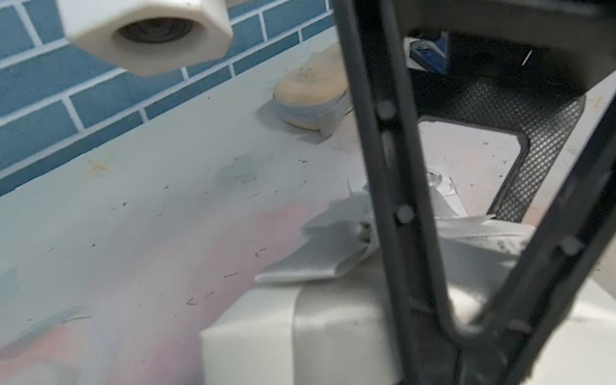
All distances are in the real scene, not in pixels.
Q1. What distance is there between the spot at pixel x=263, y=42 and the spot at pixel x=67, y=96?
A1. ~23.5 centimetres.

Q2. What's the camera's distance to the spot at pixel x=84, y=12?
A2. ~11.0 centimetres.

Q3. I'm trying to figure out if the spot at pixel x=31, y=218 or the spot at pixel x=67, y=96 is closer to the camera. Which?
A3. The spot at pixel x=31, y=218.

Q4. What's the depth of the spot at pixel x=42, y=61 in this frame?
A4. ~49.0 centimetres.

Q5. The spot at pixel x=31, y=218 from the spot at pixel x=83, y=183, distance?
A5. ~4.6 centimetres.

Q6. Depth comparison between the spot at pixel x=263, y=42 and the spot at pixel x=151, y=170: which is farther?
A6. The spot at pixel x=263, y=42.

